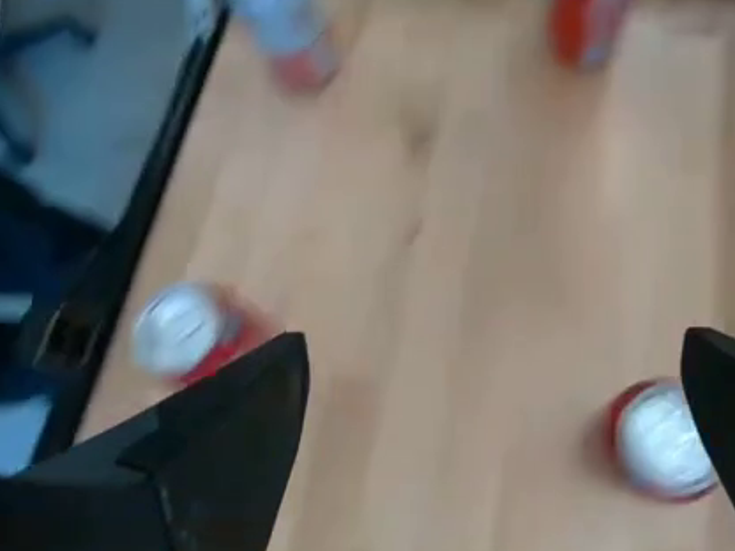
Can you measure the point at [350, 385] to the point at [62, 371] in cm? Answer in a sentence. I get 23.8 cm.
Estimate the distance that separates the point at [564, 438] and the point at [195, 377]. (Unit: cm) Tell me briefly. 25.2 cm or so.
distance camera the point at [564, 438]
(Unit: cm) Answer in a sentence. The camera is 39.7 cm from the point at [564, 438].
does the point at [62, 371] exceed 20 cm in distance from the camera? yes
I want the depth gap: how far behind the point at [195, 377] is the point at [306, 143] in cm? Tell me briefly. Approximately 17.9 cm.
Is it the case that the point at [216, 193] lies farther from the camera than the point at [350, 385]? yes
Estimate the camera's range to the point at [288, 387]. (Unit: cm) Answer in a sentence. It's roughly 9.5 cm from the lens.
